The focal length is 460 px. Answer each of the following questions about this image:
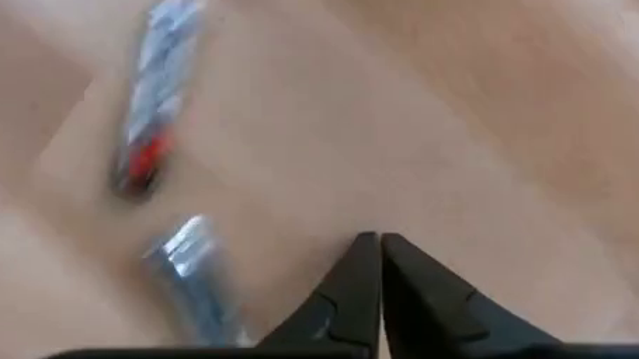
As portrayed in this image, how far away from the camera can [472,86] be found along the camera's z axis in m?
0.11

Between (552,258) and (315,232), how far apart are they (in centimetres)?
6.1

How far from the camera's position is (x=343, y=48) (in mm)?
108

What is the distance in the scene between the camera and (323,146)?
0.368 ft

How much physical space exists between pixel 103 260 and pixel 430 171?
8.7 centimetres

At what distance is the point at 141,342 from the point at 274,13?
3.65 inches

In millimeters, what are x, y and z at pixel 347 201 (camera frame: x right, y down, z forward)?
(7, 5, 114)

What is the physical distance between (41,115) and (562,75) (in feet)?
0.42

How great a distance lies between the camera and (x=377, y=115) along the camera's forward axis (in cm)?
11.0

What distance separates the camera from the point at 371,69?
4.25 inches

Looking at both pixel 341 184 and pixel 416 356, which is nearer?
pixel 416 356

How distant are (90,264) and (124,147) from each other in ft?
0.11

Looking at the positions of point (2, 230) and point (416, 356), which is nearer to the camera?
point (416, 356)

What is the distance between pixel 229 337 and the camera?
0.403 feet

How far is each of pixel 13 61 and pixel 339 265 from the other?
0.09 m

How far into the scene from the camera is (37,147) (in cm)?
11.6

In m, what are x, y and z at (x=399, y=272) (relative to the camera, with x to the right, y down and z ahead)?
(0.015, 0.017, 0.082)

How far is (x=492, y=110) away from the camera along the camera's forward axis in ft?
0.35

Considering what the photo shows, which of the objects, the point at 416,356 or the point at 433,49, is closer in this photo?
the point at 416,356

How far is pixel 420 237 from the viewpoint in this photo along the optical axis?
0.12 m

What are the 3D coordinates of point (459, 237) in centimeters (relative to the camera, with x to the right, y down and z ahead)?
(3.6, 1.5, 11.5)
